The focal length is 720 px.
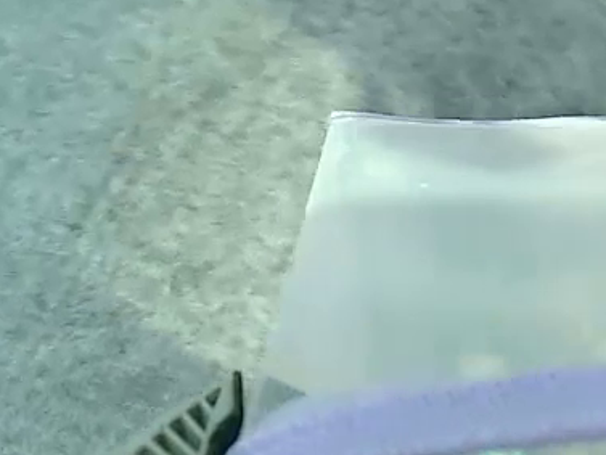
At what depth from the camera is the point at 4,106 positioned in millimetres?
259

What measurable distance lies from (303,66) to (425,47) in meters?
0.05

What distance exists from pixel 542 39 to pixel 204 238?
0.525 feet

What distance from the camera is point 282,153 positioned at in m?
0.28

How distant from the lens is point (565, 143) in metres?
0.29

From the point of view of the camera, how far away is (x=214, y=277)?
0.27 m

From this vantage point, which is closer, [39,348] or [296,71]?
[39,348]

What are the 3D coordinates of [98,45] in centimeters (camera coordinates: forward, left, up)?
(26.7, 7.3, 6.5)

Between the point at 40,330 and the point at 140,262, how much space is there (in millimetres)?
42

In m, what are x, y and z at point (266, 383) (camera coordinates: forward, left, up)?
(0.262, 0.014, -0.057)

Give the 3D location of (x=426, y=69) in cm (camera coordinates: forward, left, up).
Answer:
(29.2, -4.9, 6.2)

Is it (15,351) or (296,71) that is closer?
(15,351)

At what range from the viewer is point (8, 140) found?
0.26 metres

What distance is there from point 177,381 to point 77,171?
0.08 metres

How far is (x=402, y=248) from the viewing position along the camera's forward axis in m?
0.27

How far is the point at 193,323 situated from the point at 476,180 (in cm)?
11.9

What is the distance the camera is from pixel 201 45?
0.901 ft

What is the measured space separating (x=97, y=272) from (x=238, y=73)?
9.1cm

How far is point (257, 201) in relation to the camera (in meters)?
0.27

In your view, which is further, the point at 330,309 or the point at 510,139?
the point at 510,139

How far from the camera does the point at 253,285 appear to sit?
0.27m
